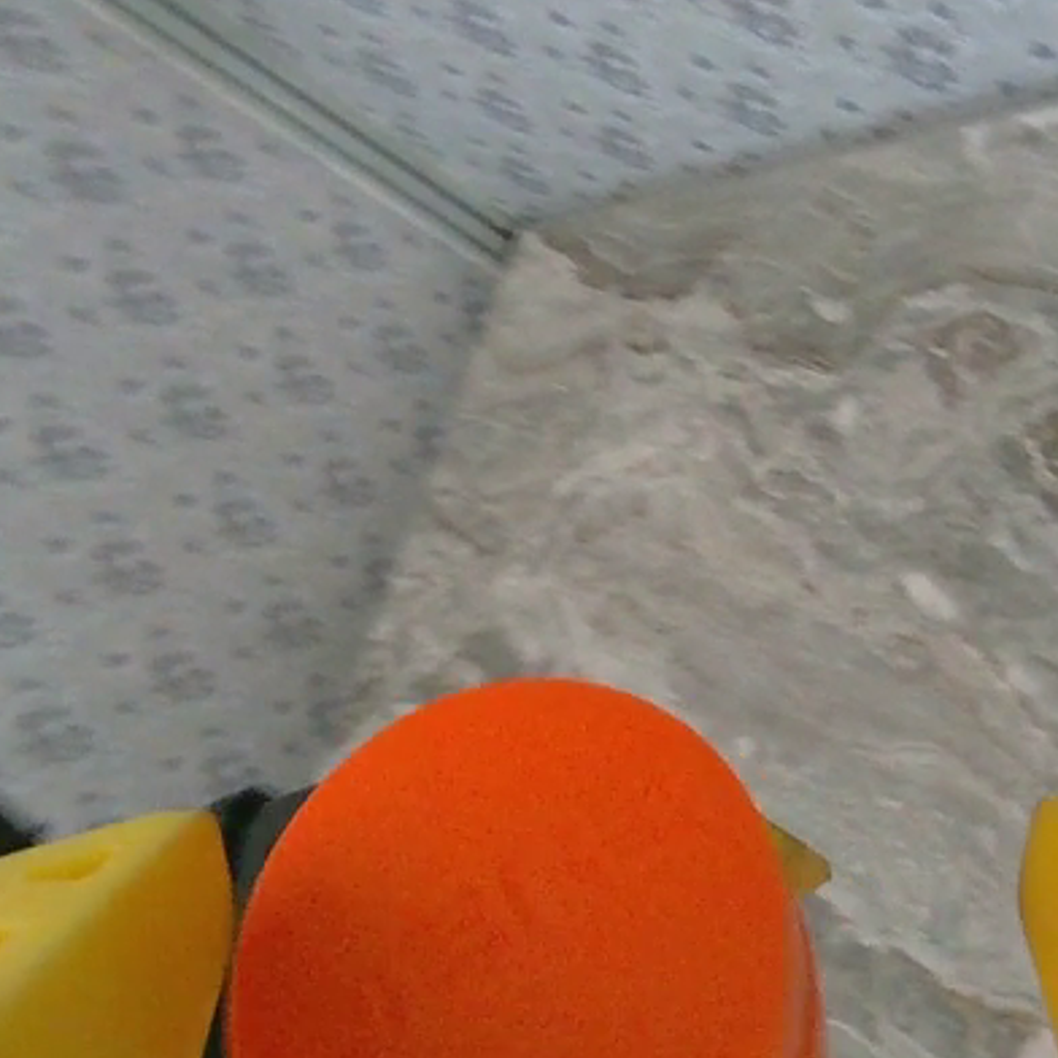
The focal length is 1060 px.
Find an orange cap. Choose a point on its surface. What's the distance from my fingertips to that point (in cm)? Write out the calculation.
Where the fingertips would meet: pixel (625, 856), depth ≈ 9.3 cm
Orange cap: pixel (530, 902), depth ≈ 8.9 cm
Ahead = object depth − fingertip depth = 8.9 − 9.3 = -0.4 cm
Right of the fingertips ≈ -0.8 cm
Down from the fingertips ≈ 0.2 cm
Distance = √(ahead² + right² + down²) = √((-0.4)² + (-0.8)² + 0.2²) = 0.9 cm
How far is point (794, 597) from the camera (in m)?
0.513
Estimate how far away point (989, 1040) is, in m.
0.372
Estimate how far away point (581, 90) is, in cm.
67.7
